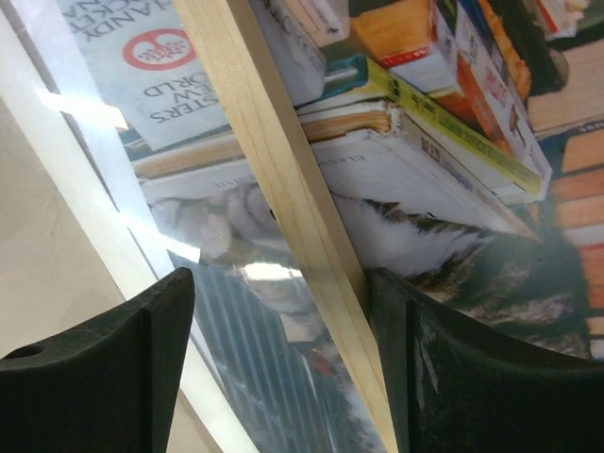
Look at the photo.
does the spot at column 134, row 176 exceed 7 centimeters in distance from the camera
Yes.

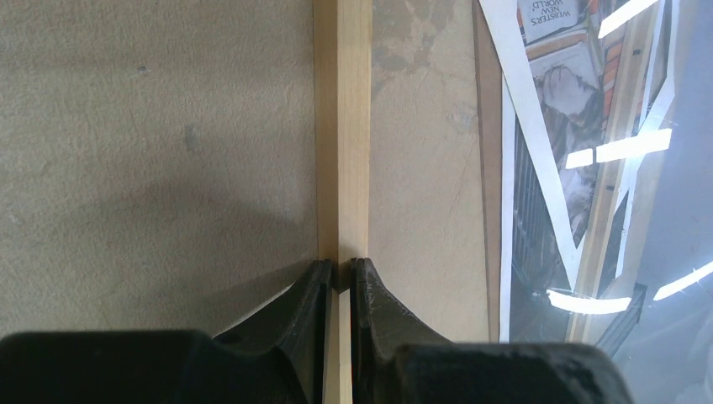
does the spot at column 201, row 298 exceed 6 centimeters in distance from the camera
Yes.

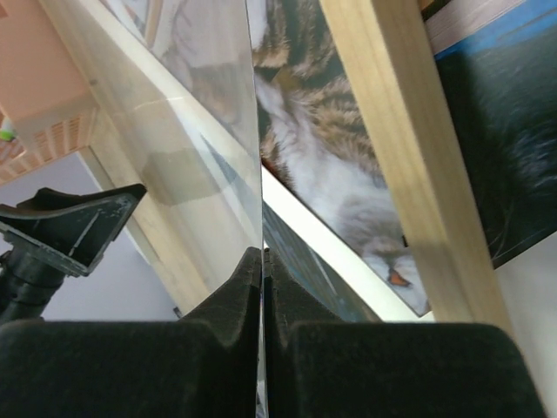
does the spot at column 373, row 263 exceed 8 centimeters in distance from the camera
Yes.

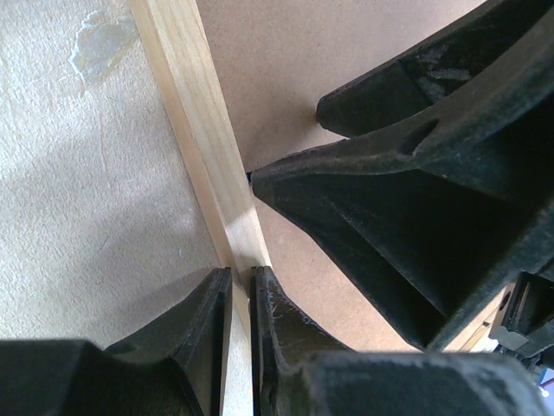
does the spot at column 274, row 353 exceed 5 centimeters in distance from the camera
Yes.

